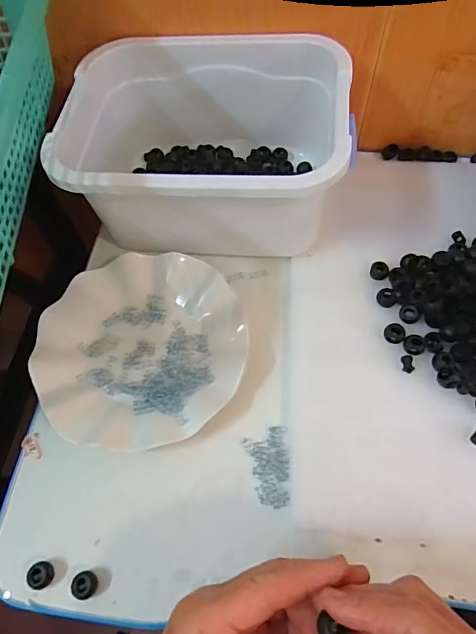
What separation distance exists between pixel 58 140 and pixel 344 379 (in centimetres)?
31.9

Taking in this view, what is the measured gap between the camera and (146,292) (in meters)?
0.442

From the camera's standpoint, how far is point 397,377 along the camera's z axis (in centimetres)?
38.2

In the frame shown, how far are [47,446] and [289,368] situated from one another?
21.5cm

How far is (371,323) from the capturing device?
410 millimetres

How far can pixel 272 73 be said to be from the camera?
0.451 meters

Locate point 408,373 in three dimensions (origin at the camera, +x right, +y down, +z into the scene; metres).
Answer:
(0.143, 0.047, 0.383)

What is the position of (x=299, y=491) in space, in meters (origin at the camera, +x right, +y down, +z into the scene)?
(0.047, 0.132, 0.346)

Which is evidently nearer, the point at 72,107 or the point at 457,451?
the point at 457,451

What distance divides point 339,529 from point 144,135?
44.0cm

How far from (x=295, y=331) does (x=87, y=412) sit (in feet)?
0.631

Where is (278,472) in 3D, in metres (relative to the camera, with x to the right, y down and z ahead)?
(0.032, 0.122, 0.360)

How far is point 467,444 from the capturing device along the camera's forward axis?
35.9 centimetres

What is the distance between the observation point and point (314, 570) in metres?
0.249

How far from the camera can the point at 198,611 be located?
0.797 feet

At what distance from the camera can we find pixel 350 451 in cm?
35.8

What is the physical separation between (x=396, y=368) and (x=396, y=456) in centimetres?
7.2

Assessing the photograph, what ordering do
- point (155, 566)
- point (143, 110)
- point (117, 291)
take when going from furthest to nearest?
1. point (143, 110)
2. point (117, 291)
3. point (155, 566)

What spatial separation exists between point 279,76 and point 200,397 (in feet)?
1.054

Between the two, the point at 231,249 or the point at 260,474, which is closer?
the point at 260,474

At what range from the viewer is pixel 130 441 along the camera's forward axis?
36.1cm

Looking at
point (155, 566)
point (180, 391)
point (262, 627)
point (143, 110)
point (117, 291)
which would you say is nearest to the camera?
point (262, 627)
